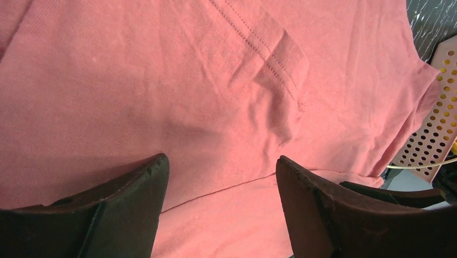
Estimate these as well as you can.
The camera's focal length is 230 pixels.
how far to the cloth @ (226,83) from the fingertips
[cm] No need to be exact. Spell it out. five centimetres
